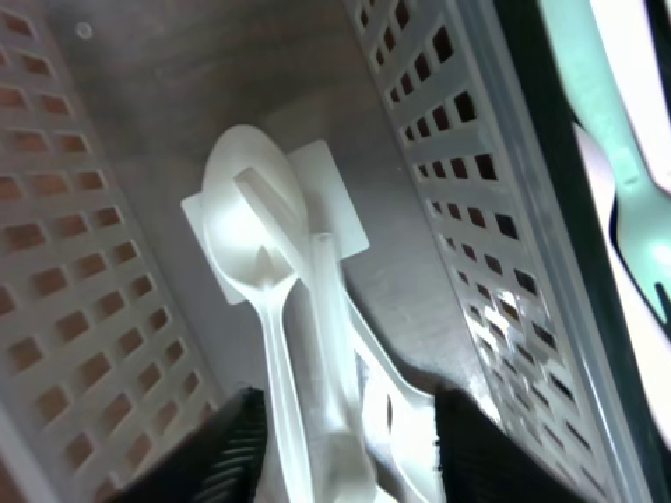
Hey, is the white plastic fork at pixel [639, 57] within 100 millimetres of your fingertips right now?
Options: No | Yes
=> No
